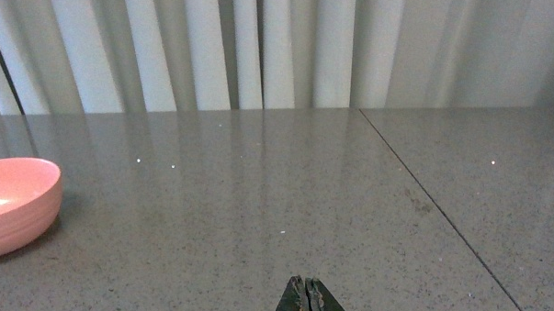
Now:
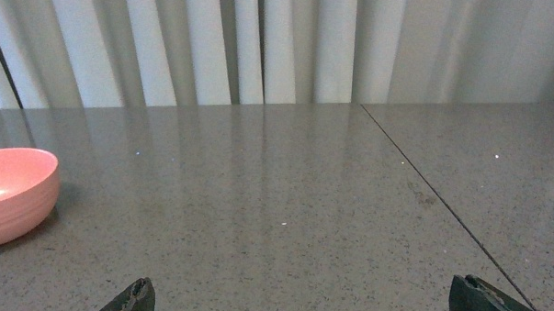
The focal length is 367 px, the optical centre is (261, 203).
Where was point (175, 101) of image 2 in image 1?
[174, 106]
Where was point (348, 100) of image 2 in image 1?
[347, 105]
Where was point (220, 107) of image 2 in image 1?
[219, 113]
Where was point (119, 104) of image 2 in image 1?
[120, 109]
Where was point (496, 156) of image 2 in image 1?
[492, 162]
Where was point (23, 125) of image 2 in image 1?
[25, 131]
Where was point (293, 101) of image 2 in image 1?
[292, 106]
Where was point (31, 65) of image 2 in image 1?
[32, 71]
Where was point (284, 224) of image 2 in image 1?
[283, 232]
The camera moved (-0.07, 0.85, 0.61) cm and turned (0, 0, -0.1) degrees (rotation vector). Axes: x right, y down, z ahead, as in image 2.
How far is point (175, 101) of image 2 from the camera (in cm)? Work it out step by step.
Same point in image 1: (174, 106)
Lens distortion: small
With the camera's turn undone = (174, 106) rotated by (0, 0, 0.1) degrees = (174, 106)
Shift in y = 106 - 101 = 5 px, too small to triangulate
Estimated depth ~ 69.4 cm
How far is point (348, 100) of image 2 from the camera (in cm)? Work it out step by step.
Same point in image 1: (347, 105)
Lens distortion: small
With the camera's turn undone = (347, 105) rotated by (0, 0, 0.1) degrees = (347, 105)
Shift in y = 105 - 100 = 5 px, too small to triangulate
Estimated depth ~ 71.2 cm
